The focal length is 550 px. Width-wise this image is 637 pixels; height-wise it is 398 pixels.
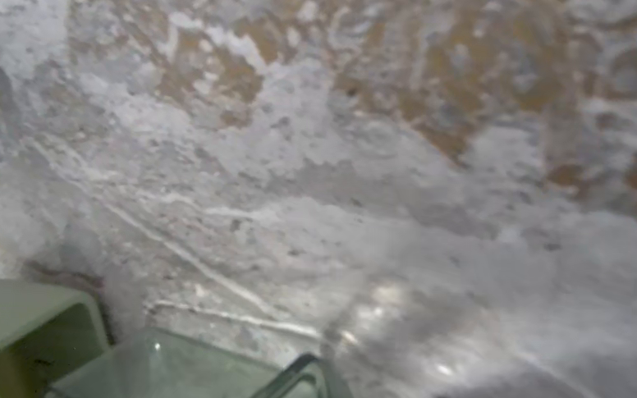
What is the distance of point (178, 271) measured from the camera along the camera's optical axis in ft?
0.389

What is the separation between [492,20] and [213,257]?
0.224 ft

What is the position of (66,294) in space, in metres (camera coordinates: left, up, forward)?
(0.060, -0.021, 0.132)

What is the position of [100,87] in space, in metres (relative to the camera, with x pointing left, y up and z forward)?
(0.046, 0.022, 0.115)

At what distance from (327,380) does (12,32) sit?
0.101 meters

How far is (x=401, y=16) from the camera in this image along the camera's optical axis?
0.077 m

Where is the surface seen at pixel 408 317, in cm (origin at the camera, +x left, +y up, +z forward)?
(-1.5, -1.8, 9.1)

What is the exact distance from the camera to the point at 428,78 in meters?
0.077

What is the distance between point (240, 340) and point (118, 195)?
4.0 cm

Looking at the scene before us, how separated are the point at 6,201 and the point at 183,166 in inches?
2.76

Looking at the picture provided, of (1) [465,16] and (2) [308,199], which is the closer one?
(1) [465,16]

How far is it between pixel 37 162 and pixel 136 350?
50mm

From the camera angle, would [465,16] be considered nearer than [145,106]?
Yes

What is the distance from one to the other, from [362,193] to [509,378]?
0.113 feet

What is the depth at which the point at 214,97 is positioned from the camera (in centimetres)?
9.9

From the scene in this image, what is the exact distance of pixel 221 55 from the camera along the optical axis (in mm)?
96

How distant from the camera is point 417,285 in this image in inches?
3.47

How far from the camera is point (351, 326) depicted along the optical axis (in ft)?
0.320

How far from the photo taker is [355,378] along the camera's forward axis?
100 mm

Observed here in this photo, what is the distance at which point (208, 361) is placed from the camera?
0.116m
